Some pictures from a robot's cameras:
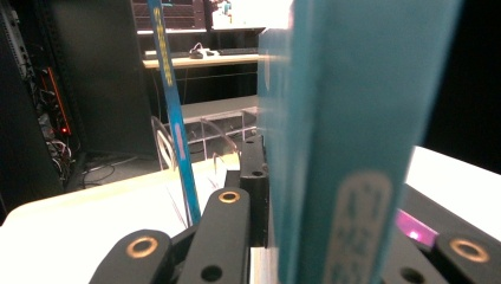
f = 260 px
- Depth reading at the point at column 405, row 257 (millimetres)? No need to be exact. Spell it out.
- fifty-seven millimetres
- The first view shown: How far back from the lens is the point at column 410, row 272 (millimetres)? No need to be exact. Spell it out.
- fifty-four millimetres
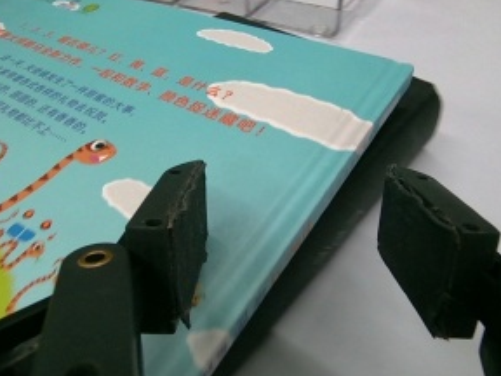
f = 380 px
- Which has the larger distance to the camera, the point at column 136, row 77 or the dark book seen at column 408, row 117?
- the point at column 136, row 77
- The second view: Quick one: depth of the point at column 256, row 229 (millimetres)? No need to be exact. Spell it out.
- one hundred ten millimetres
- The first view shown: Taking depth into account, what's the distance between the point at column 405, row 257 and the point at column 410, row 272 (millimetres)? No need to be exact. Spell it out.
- three millimetres
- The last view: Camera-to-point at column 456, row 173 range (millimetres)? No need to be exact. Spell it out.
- one hundred ninety millimetres
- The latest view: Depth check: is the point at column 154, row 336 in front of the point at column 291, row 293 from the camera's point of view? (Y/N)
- Y
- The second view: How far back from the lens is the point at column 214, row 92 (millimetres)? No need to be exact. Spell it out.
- one hundred seventy-nine millimetres
